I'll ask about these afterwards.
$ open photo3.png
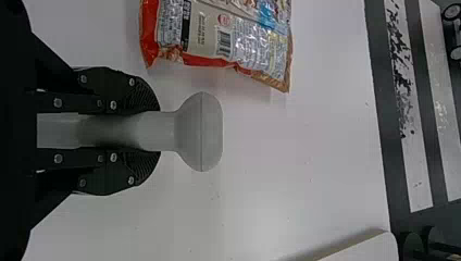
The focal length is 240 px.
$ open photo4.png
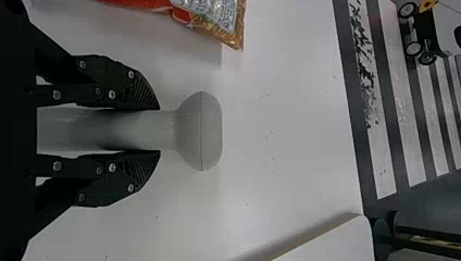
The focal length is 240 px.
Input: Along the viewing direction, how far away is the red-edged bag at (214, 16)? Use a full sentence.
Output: The estimated depth of the red-edged bag at (214, 16) from the camera is 9 inches.
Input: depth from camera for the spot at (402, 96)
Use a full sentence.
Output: Looking through the camera, the spot at (402, 96) is about 106 inches away.
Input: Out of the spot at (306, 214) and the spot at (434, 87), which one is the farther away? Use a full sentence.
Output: Ranking the spot at (306, 214) and the spot at (434, 87) by depth, the farther comes out as the spot at (434, 87).
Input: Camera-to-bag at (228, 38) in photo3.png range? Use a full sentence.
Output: The scene depth at the bag at (228, 38) in photo3.png is 11 inches.
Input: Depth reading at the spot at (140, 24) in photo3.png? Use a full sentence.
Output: The camera is separated from the spot at (140, 24) in photo3.png by 10 inches.
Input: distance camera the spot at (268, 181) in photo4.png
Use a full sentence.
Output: Relative to the camera, the spot at (268, 181) in photo4.png sits at a depth of 12 inches.
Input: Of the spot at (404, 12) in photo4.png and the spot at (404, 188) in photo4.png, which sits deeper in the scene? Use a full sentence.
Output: Looking at the spot at (404, 12) in photo4.png and the spot at (404, 188) in photo4.png, the one further back is the spot at (404, 12) in photo4.png.
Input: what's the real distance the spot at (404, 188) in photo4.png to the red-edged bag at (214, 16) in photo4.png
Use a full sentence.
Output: The distance of the spot at (404, 188) in photo4.png from the red-edged bag at (214, 16) in photo4.png is about 111 inches.
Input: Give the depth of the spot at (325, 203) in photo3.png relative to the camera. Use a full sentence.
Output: The distance from the camera to the spot at (325, 203) in photo3.png is 15 inches.
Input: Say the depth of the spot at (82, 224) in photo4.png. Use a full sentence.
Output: The distance between the lens and the spot at (82, 224) in photo4.png is 7 inches.
